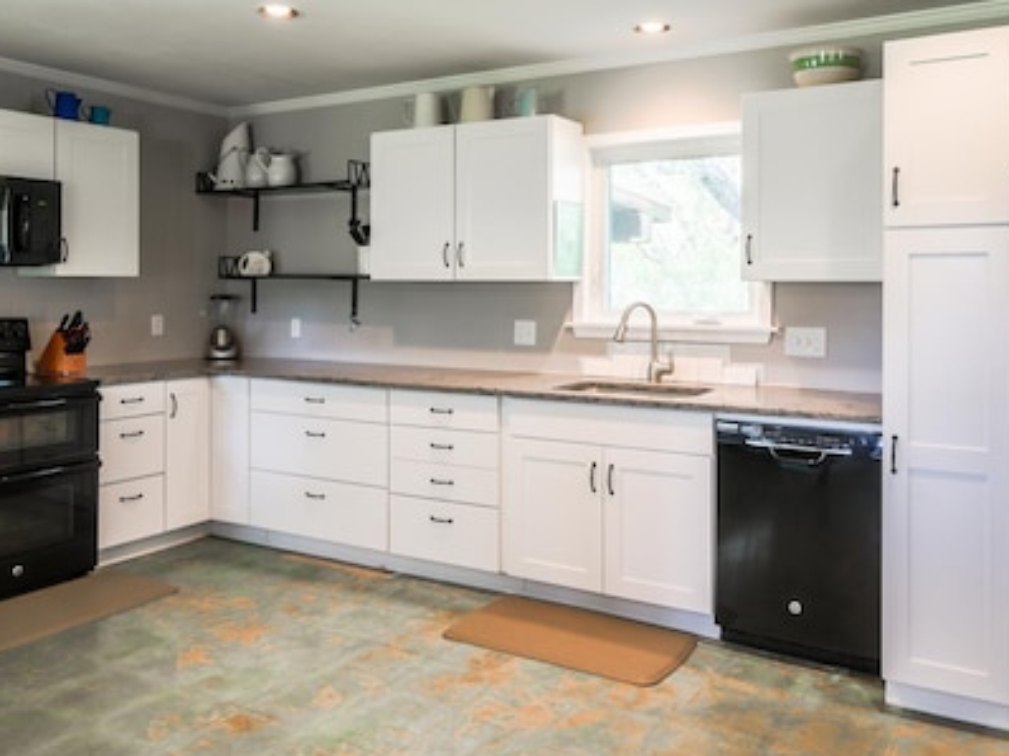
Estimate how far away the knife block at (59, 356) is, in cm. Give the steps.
Opposite edges: (35, 361), (86, 361)
Actual size ≈ 24.4 cm
Size in the image = 86 - 35 = 51 px
Focal length ≈ 920 px
Depth = focal length · actual size / size in the image = 920 · 24.4 / 51 = 440.2 cm
